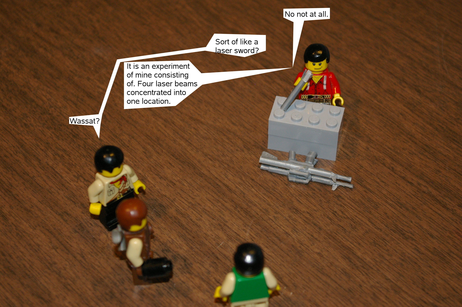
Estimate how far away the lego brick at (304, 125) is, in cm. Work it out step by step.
Edges: (270, 114), (340, 127)
Actual span ≈ 3.3 cm
Apparent span = √((340 − 270)² + (127 − 114)²) = 71 px
Focal length ≈ 1050 px
Depth = focal length × actual span / apparent span = 1050 × 3.3 / 71 = 48.8 cm
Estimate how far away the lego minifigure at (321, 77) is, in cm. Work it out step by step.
Edges: (311, 43), (329, 104)
Actual span ≈ 2.9 cm
Apparent span = √((329 − 311)² + (104 − 43)²) = 64 px
Depth = focal length × actual span / apparent span = 1050 × 2.9 / 64 = 47.6 cm
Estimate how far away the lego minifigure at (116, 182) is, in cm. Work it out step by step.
Edges: (107, 145), (110, 230)
Actual span ≈ 3.6 cm
Apparent span = √((110 − 107)² + (230 − 145)²) = 85 px
Depth = focal length × actual span / apparent span = 1050 × 3.6 / 85 = 44.5 cm
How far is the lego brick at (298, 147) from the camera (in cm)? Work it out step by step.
Edges: (267, 141), (336, 154)
Actual span ≈ 3.2 cm
Apparent span = √((336 − 267)² + (154 − 141)²) = 70 px
Depth = focal length × actual span / apparent span = 1050 × 3.2 / 70 = 48.0 cm
